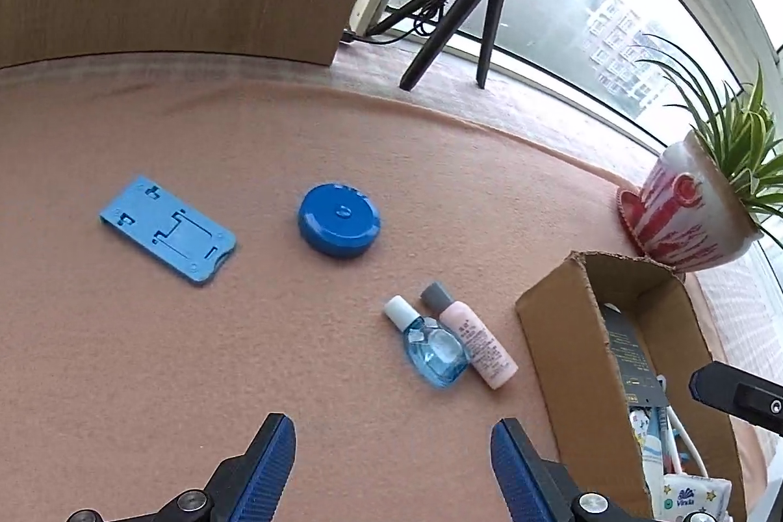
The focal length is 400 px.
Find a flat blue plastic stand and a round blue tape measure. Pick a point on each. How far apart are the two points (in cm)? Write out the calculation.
Flat blue plastic stand: at (167, 229), depth ~ 18.6 cm
Round blue tape measure: at (338, 219), depth ~ 22.6 cm
Difference in the image plane ~ 8.9 cm
Depth difference = 22.6 - 18.6 = 4.0 cm
Straight-line distance = sqrt(difference in the image plane**2 + depth difference**2) = sqrt(8.9**2 + 4.0**2) = 9.8 cm
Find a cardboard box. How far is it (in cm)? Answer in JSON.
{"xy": [580, 367], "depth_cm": 21.7}
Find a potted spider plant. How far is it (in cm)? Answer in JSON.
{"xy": [697, 211], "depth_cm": 32.7}
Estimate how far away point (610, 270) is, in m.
0.262
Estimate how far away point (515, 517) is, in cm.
9.0
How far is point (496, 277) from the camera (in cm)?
28.0
